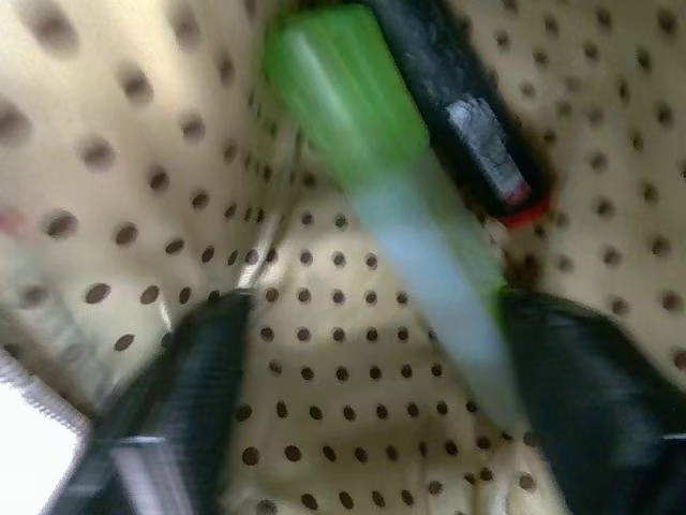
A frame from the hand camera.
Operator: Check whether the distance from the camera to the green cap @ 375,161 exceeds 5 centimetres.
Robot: Yes
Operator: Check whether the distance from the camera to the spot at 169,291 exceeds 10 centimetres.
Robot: No
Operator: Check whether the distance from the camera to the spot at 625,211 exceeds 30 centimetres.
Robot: No
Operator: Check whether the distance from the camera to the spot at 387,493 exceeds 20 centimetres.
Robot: No
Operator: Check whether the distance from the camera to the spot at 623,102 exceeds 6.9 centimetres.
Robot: Yes
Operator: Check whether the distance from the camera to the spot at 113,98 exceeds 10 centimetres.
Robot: No
